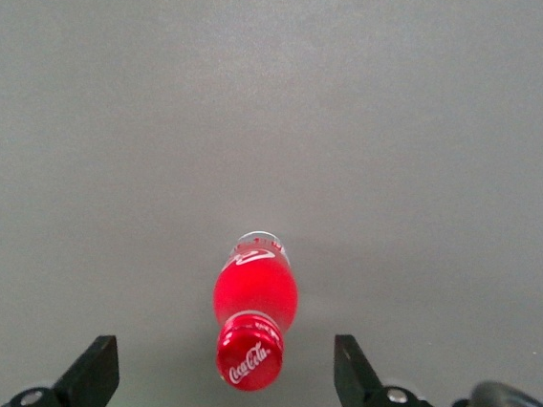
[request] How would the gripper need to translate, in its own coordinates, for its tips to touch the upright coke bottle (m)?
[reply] Right 0.014 meters / up 0.011 meters / back 0.004 meters
